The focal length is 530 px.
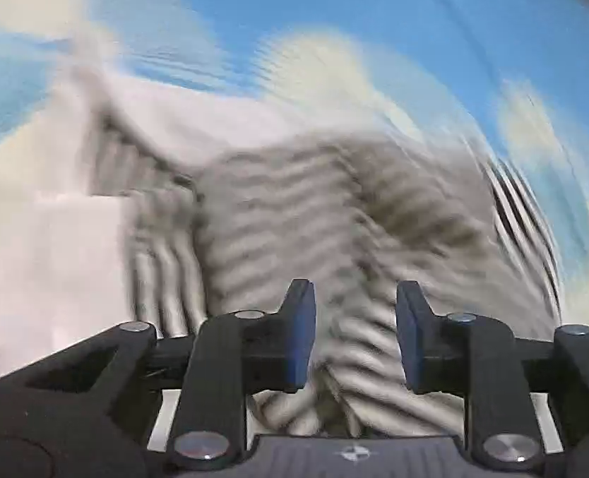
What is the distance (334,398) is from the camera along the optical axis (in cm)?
32.2

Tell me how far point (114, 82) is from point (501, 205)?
380 mm

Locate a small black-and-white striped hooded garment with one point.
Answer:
[344,214]

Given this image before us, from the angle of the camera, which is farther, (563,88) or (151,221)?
(563,88)

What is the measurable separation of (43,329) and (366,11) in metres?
0.54

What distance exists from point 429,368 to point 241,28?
476 millimetres

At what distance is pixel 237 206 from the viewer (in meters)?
0.37

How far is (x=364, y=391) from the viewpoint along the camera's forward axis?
0.33 metres

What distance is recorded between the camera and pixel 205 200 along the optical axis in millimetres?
365

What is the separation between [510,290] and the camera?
1.422 ft

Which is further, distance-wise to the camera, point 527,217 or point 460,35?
point 460,35

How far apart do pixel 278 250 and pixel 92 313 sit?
0.444 feet

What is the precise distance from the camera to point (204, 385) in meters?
0.08

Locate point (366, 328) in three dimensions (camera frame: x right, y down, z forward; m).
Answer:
(0.049, 0.063, 0.357)

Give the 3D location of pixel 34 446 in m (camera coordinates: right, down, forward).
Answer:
(-0.036, 0.029, 0.061)

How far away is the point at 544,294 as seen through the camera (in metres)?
0.45

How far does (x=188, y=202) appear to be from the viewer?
36.0 centimetres

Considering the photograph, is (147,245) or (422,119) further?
(422,119)
